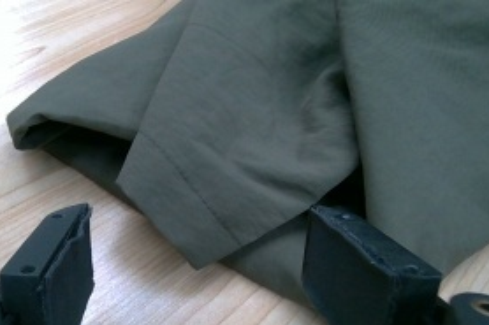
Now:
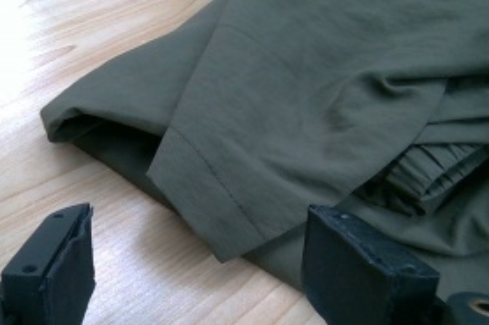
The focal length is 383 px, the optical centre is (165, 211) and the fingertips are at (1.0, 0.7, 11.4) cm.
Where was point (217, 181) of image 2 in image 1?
[189, 187]
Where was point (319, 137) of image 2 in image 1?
[292, 139]
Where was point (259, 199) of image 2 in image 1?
[232, 204]
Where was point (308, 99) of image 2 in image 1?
[281, 98]
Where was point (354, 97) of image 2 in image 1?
[327, 96]
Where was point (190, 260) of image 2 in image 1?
[166, 268]
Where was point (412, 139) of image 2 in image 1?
[382, 140]
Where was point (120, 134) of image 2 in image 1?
[89, 140]
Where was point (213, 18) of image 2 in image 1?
[184, 16]
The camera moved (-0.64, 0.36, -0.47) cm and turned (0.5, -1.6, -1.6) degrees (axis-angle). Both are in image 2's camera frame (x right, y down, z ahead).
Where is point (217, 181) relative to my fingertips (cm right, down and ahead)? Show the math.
In image 1: (189, 187)
Lens distortion: small
Corrected for the turn = (189, 187) rotated by (-0.5, 1.6, 1.6) degrees = (200, 191)
Shift in x = 200 - 217 = -17 px
Pixels from centre = 200 - 165 = 35 px
Depth = (focal length * move right - pixels from centre * move ahead) / shift = (383 * (-0.64) - 35 * (-0.47)) / (-17) = (-245.12 - (-16.45)) / (-17) = -228.67 / (-17) = 13.5 cm
Right of the camera = (x - centre x) * depth / focal length = (217 - 165) * 13.5 / 383 = 1.8 cm
Down from the camera = (y - centre y) * depth / focal length = (181 - 211) * 13.5 / 383 = -1.1 cm
Offset = (right, down, depth) - fingertips = (1.8, -1.1, 13.5) - (1.0, 0.7, 11.4) = (0.8, -1.8, 2.1) cm
Is that point where the fingertips would close? no
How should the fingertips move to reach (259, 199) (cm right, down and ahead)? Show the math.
In image 1: (232, 204)
Lens distortion: small
Corrected for the turn = (232, 204) rotated by (-0.5, 1.6, 1.6) degrees = (243, 209)
Shift in x = 243 - 259 = -16 px
Pixels from centre = 243 - 165 = 78 px
Depth = (focal length * move right - pixels from centre * move ahead) / shift = (383 * (-0.64) - 78 * (-0.47)) / (-16) = (-245.12 - (-36.66)) / (-16) = -208.46 / (-16) = 13.0 cm
Right of the camera = (x - centre x) * depth / focal length = (259 - 165) * 13.0 / 383 = 3.2 cm
Down from the camera = (y - centre y) * depth / focal length = (199 - 211) * 13.0 / 383 = -0.4 cm
Offset = (right, down, depth) - fingertips = (3.2, -0.4, 13.0) - (1.0, 0.7, 11.4) = (2.2, -1.1, 1.6) cm
Is that point where the fingertips would close? no
